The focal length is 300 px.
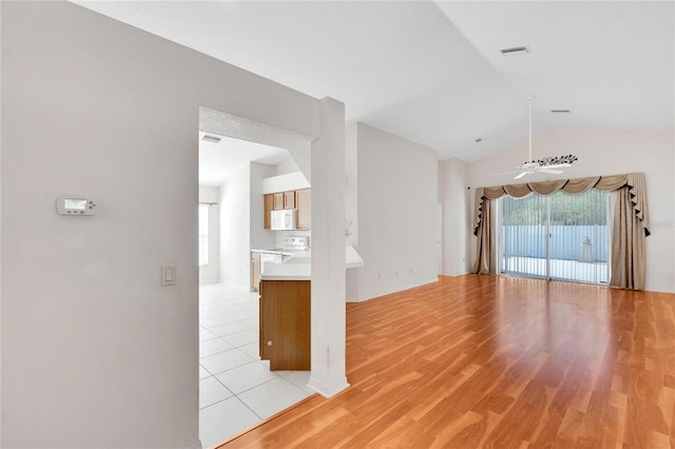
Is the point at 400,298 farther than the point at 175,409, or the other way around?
the point at 400,298

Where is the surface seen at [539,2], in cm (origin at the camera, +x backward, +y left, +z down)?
(-266, -179, -197)

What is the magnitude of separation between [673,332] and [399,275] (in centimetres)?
388

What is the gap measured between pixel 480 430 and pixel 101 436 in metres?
2.23

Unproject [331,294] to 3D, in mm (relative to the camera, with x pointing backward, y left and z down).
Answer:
(-2498, 48, 583)

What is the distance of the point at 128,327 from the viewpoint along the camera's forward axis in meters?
1.57

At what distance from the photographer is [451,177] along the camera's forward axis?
8.23m

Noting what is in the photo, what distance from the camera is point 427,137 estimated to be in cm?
656

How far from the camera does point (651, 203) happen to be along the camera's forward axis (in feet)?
20.2

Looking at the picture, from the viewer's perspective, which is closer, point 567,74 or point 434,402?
point 434,402

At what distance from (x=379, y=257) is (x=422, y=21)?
3826 mm

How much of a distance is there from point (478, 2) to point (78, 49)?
316 centimetres

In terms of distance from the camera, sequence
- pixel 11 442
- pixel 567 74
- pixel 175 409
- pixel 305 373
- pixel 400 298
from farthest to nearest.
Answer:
pixel 400 298 > pixel 567 74 > pixel 305 373 > pixel 175 409 > pixel 11 442

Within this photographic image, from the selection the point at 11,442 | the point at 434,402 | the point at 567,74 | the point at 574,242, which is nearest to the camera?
the point at 11,442

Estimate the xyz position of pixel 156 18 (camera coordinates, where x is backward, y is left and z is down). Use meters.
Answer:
(-2.62, 1.57, -1.79)

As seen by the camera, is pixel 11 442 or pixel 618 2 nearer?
pixel 11 442

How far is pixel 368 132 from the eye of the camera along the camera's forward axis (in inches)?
220

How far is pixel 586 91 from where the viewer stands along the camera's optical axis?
4570mm

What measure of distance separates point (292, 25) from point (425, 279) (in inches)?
229

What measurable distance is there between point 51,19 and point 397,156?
18.2 feet

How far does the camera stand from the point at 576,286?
22.1 feet

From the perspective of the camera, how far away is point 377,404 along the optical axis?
2324 millimetres

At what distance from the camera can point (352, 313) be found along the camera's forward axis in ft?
15.4
